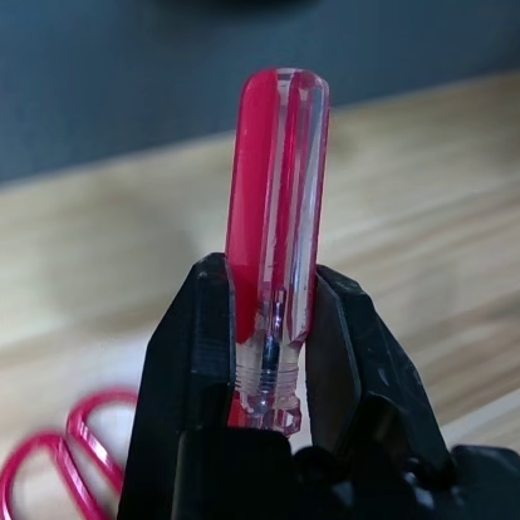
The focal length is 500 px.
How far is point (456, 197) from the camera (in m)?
0.351
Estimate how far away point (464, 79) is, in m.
0.407
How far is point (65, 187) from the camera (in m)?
0.332
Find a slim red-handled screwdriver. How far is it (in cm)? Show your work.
Location: (279, 176)
Edge pixels: (226, 246), (315, 254)
Apparent size = sqrt((315 - 226)**2 + (254 - 246)**2) = 89 px
True size ~ 2.0 cm
Distance from the camera = focal length * true size / apparent size = 500 * 2.0 / 89 = 11.2 cm
